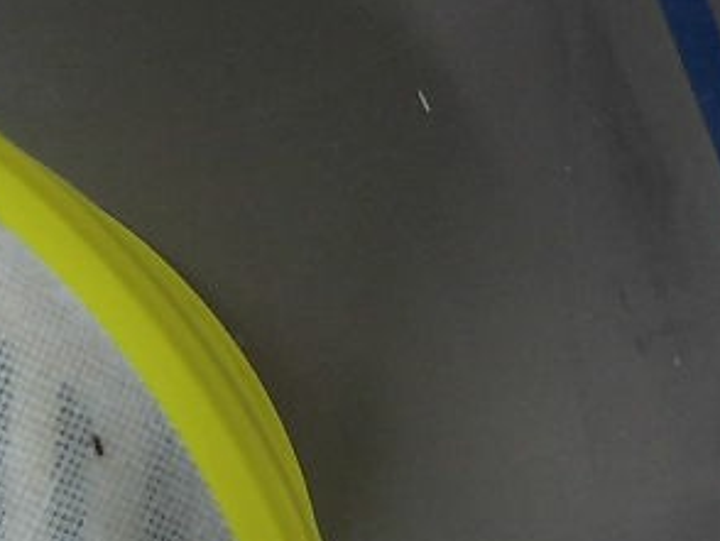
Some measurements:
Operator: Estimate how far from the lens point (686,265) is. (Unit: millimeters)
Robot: Around 262 millimeters
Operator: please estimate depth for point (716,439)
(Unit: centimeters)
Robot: Around 26.2 centimeters
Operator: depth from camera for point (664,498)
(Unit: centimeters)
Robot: Around 26.1 centimeters
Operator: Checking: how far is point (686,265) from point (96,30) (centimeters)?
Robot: Around 14.1 centimeters
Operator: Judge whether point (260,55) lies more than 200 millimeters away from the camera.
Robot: Yes
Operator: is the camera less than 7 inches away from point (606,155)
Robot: No
